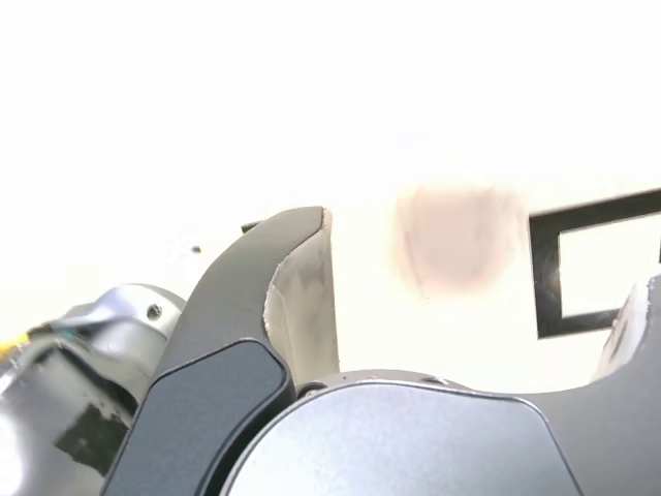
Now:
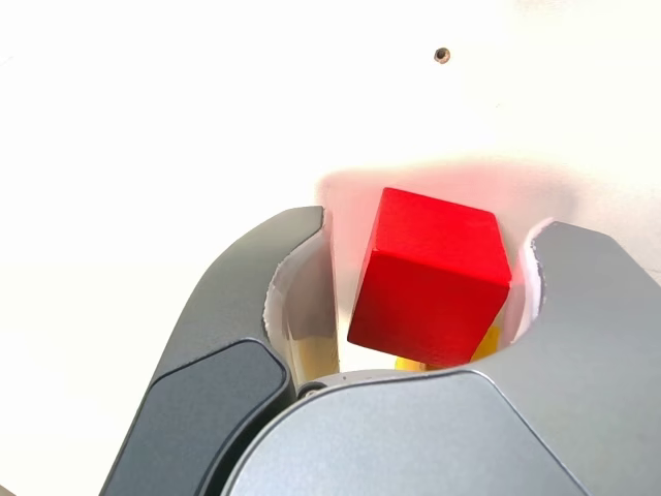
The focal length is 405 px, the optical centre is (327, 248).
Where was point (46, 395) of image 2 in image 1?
out of view
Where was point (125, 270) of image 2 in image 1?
out of view
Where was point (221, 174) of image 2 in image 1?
out of view
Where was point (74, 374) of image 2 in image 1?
out of view
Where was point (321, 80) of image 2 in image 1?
out of view
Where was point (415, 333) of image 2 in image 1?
out of view
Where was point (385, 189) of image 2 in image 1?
out of view
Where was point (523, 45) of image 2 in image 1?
out of view
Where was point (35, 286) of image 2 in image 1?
out of view
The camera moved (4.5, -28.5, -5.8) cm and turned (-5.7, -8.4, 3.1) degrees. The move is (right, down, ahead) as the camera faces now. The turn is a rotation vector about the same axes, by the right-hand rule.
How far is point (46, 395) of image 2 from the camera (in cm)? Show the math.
In image 1: out of view, so can't triangulate
Estimated depth ≈ 28.9 cm
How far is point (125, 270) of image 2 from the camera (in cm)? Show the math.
In image 1: out of view, so can't triangulate
Estimated depth ≈ 19.6 cm
